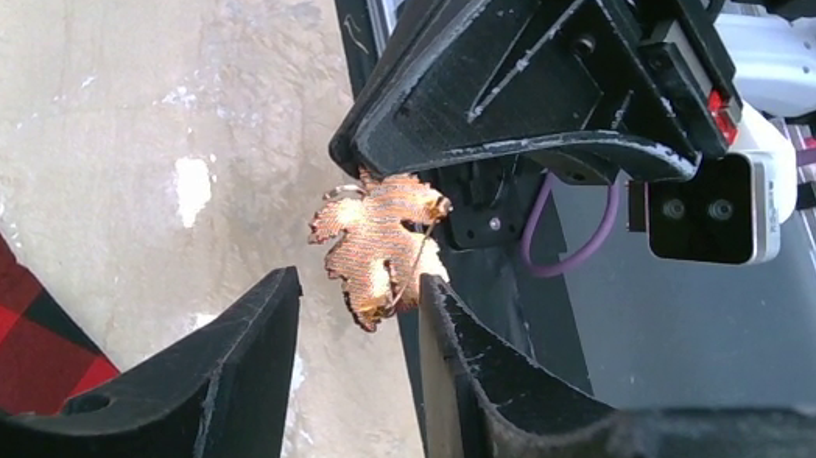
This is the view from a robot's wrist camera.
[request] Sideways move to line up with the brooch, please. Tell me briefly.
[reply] 0.5 centimeters right, more or less.
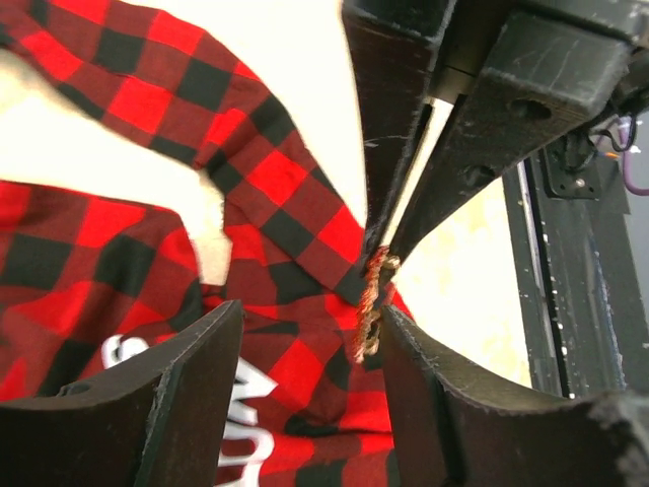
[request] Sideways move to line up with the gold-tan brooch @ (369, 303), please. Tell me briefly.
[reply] 2.2 centimeters right, more or less.
